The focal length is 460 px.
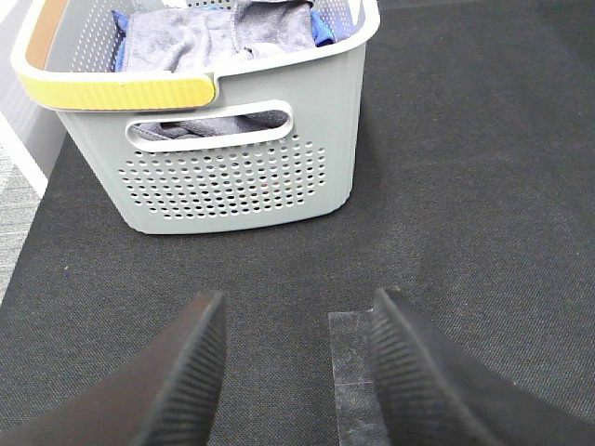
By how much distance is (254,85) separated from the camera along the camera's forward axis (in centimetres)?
31.0

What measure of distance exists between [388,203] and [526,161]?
160 millimetres

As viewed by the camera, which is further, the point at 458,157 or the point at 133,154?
the point at 458,157

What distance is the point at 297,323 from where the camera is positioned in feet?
1.266

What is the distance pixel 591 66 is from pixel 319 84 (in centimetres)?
45.9

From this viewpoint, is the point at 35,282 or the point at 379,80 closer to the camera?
the point at 35,282

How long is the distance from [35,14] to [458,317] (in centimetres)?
41.4

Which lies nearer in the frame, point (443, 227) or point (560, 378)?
point (560, 378)

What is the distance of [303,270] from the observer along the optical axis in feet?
1.376

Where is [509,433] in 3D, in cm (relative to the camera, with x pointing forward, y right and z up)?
(6.1, 2.8, -3.0)

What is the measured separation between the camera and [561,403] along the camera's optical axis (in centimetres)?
33.2

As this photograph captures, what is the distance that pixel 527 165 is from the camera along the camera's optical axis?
0.486 m

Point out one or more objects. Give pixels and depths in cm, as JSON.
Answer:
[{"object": "grey perforated laundry basket", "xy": [233, 177], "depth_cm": 38.2}, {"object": "yellow grip", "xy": [122, 91], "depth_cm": 30.0}, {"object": "bright blue cloth", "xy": [321, 28], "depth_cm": 53.5}, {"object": "grey-lavender towel", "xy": [209, 38], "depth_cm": 52.5}]

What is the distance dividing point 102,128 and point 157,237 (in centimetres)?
15.0

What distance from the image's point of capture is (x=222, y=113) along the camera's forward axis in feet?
1.052

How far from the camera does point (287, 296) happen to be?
0.403 metres

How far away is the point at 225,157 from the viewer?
36.2cm

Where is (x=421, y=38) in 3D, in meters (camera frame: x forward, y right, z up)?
(0.657, 0.179, 0.234)
